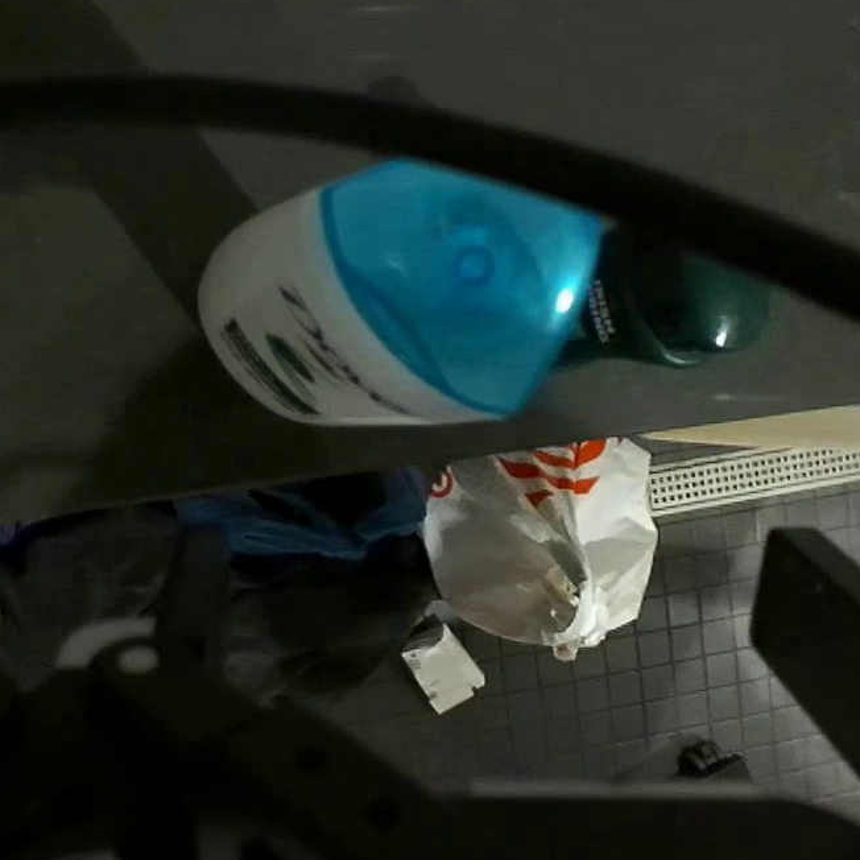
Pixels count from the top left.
The translucent blue cap at <464, 256> measures 4 cm across.
The range from the camera to the white bag at <541, 526> is 113 cm.
